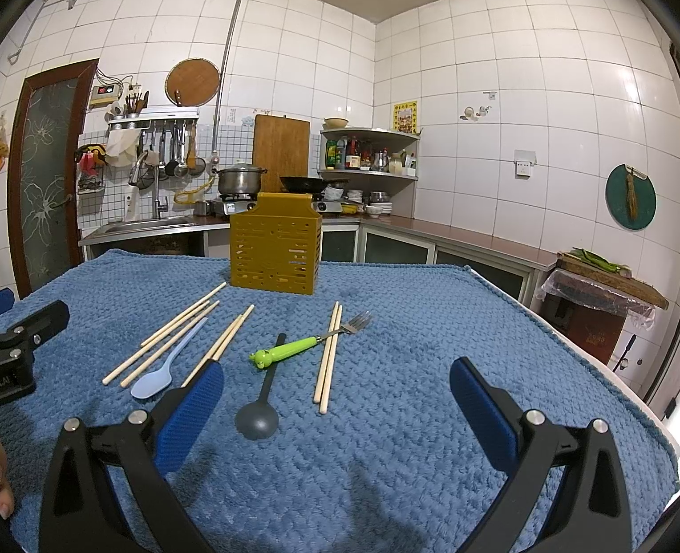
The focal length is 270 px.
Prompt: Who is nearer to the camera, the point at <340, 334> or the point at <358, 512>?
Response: the point at <358, 512>

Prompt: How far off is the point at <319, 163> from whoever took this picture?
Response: around 79.1 inches

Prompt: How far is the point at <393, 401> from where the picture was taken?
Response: around 9.3 inches

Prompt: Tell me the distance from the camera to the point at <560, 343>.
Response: around 12.9 inches

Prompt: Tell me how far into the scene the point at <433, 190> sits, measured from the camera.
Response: around 72.0 inches

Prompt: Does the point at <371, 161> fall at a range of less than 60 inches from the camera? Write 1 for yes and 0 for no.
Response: 0

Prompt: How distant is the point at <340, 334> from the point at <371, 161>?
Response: around 72.7 inches

